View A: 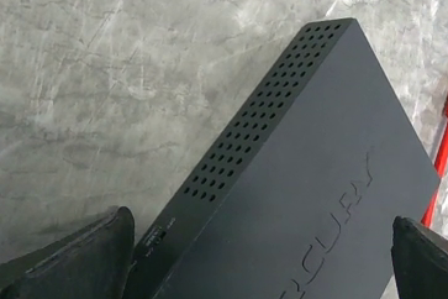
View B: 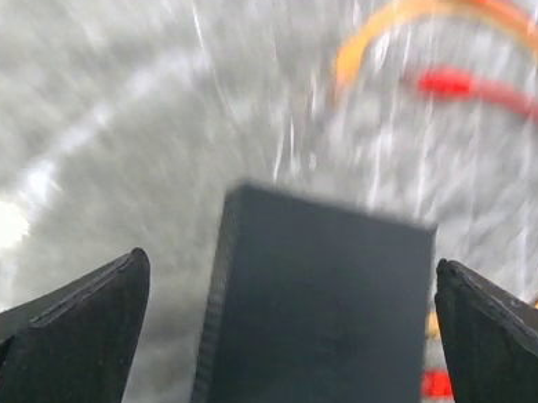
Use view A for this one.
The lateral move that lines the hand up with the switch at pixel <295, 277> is 1 cm to the right.
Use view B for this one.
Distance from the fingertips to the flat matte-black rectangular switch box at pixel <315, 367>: 9 cm.
